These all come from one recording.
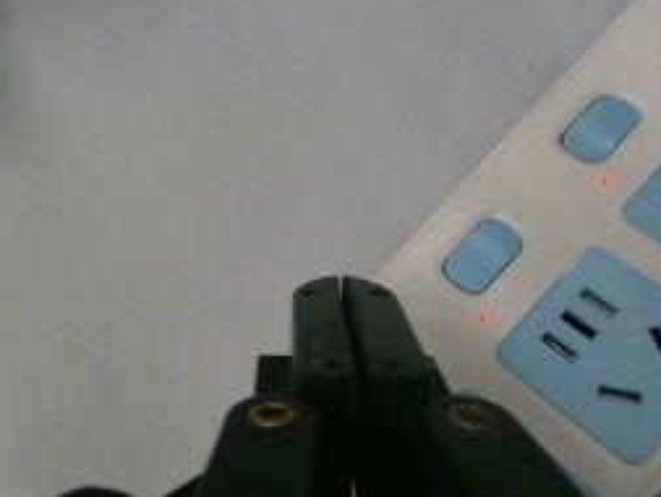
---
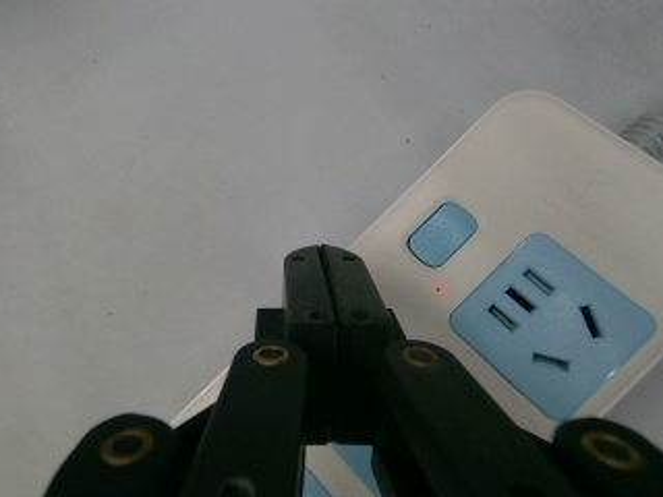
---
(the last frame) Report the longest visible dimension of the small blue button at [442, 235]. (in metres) 0.018
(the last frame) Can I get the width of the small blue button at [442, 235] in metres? 0.011
